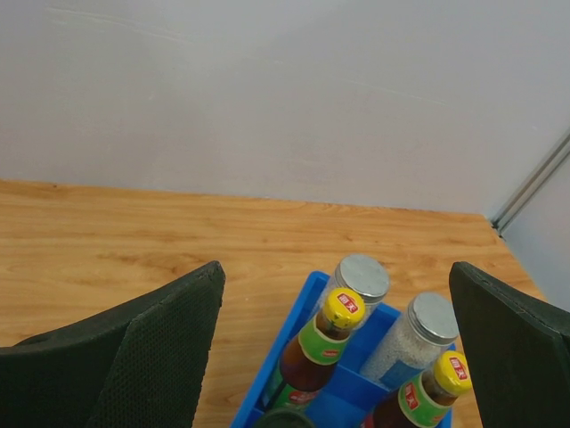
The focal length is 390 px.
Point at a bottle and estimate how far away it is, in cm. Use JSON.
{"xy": [313, 349], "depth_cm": 32.2}
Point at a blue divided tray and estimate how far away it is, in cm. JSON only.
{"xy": [351, 394], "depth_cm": 43.7}
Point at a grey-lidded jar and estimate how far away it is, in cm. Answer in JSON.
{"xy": [421, 334], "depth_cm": 38.0}
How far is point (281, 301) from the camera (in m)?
0.52
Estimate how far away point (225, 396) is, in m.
0.41
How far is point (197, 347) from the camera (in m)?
0.12
